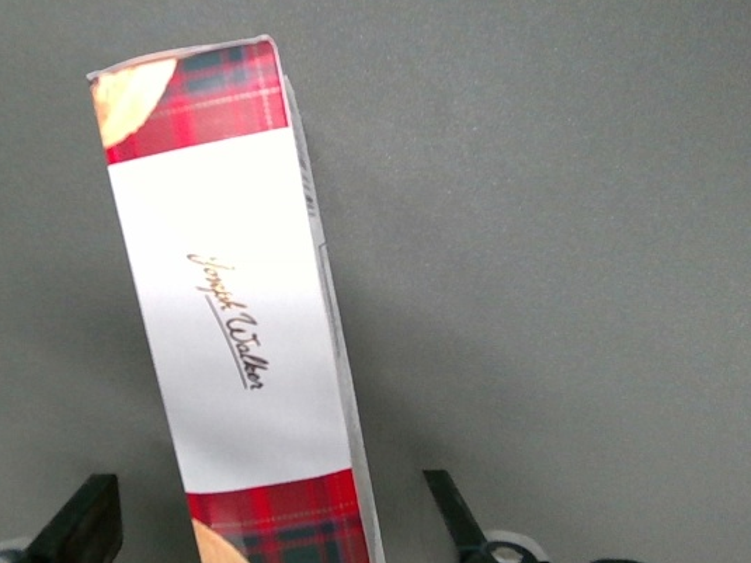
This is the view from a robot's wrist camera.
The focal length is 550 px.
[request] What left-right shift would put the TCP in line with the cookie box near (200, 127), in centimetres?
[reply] Left by 1 centimeter.
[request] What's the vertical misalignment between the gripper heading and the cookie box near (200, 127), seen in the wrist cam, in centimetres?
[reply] Up by 10 centimeters.
